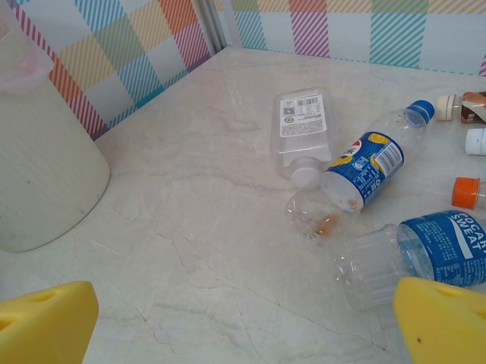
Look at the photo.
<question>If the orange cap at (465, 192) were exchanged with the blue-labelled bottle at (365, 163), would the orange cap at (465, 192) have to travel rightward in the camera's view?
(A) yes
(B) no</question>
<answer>(B)</answer>
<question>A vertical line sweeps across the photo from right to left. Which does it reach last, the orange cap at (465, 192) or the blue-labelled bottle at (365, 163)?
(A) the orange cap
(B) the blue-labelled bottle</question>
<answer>(B)</answer>
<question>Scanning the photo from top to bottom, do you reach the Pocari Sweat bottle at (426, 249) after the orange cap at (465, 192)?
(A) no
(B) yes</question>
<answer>(B)</answer>
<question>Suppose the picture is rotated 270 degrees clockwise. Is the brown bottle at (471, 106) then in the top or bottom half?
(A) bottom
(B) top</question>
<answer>(B)</answer>
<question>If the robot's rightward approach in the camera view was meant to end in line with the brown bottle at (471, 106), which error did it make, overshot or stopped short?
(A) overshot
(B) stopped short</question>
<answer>(B)</answer>
